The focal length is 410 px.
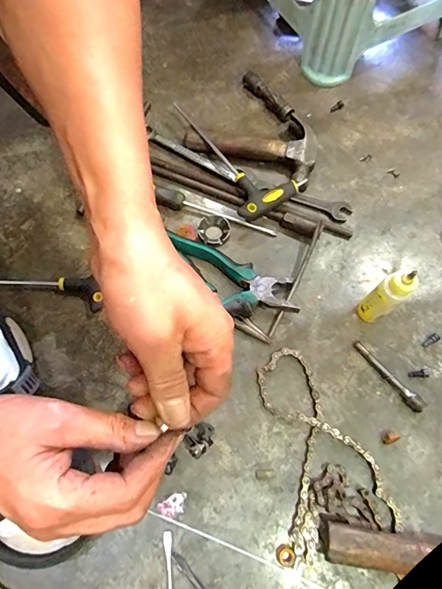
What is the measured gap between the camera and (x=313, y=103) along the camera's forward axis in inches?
24.17

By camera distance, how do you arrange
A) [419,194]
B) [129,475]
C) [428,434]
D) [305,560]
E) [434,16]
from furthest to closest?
[434,16]
[419,194]
[428,434]
[305,560]
[129,475]

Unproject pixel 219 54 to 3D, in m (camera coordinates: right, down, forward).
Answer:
(-0.003, -0.370, 0.641)

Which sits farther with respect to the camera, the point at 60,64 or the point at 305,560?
the point at 305,560

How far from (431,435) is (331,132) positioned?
417 mm

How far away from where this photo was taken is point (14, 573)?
39.1cm

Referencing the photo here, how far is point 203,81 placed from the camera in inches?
24.34

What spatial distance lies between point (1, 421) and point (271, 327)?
30.4cm

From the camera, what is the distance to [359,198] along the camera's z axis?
1.801 ft

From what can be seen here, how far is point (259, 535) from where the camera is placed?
40.7 cm

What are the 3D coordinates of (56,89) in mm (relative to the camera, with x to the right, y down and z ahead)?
(-100, -125, 252)

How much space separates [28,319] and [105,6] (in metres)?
0.35

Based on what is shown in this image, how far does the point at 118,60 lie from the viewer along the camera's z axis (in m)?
0.26

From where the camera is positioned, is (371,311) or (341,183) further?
(341,183)

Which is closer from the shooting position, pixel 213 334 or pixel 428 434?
pixel 213 334

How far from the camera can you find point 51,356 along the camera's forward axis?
0.47 meters

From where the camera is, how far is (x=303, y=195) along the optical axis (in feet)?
1.77

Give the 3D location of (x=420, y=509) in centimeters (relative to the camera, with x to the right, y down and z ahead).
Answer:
(20.0, 21.6, 41.5)

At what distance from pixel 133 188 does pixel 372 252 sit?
1.199 feet

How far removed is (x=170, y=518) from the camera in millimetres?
411

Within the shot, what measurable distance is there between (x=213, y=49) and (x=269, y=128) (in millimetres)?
175

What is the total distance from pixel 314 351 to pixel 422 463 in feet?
0.51

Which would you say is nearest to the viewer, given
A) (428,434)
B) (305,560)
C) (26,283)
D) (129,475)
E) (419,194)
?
(129,475)
